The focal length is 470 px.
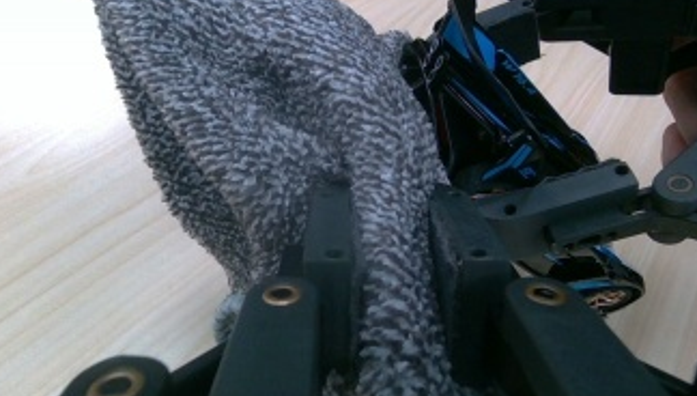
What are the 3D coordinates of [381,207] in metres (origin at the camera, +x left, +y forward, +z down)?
(-0.006, 0.092, 0.002)

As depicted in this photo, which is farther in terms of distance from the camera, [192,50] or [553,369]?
[192,50]

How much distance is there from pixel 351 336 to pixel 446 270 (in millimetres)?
19

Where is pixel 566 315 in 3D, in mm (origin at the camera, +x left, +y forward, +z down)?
(-30, 66, 16)

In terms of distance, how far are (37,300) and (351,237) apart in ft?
0.613

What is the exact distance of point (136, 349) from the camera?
0.198m

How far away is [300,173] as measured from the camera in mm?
99

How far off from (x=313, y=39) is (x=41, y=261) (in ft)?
0.603

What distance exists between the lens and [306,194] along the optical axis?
0.099 meters

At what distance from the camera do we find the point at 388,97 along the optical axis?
0.329 feet

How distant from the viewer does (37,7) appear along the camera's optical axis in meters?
0.307

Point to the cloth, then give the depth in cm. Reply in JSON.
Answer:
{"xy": [263, 95], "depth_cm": 10.5}

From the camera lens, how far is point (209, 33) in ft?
0.338

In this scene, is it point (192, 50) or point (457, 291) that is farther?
point (192, 50)

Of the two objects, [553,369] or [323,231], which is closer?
[553,369]

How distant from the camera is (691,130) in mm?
167

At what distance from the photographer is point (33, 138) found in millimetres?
247

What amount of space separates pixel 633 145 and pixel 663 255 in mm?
91
